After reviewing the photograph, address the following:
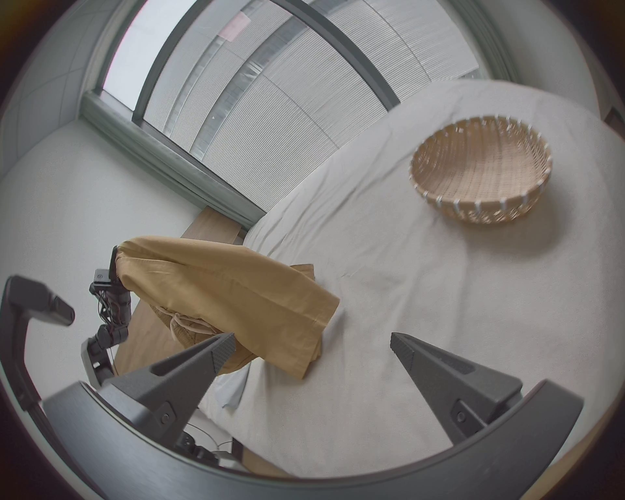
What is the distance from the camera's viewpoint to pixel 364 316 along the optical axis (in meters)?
0.300

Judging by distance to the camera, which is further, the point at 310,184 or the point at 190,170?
the point at 190,170

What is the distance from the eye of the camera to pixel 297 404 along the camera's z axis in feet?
0.926

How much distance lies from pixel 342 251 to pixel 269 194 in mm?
1249

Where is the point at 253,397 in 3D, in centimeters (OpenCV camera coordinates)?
(-16.8, 42.4, 37.4)

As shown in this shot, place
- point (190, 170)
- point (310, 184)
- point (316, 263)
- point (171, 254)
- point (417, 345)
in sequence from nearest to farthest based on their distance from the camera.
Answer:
1. point (417, 345)
2. point (171, 254)
3. point (316, 263)
4. point (310, 184)
5. point (190, 170)

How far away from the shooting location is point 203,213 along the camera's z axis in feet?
4.376

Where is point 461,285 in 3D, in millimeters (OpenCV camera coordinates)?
(221, 52, 194)

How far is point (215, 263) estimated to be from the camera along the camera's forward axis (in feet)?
0.889

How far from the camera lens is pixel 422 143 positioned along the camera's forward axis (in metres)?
0.299

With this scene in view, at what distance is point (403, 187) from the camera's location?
0.396 metres

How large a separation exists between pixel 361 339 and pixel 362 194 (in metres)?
0.428

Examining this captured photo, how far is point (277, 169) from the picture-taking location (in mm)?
1318

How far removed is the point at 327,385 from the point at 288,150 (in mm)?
1424

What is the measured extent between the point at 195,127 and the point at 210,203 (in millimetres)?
687

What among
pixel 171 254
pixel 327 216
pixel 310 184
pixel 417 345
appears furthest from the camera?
pixel 310 184

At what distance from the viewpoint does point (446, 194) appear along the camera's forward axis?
28.3cm

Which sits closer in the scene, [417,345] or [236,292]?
[417,345]

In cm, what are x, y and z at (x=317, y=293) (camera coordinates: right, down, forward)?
(1.2, 7.9, 30.7)

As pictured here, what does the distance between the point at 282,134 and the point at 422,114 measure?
0.972m

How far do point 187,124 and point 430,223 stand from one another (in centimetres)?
177.1

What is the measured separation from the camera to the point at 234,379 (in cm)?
43.3

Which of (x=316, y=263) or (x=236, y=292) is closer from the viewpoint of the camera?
(x=236, y=292)
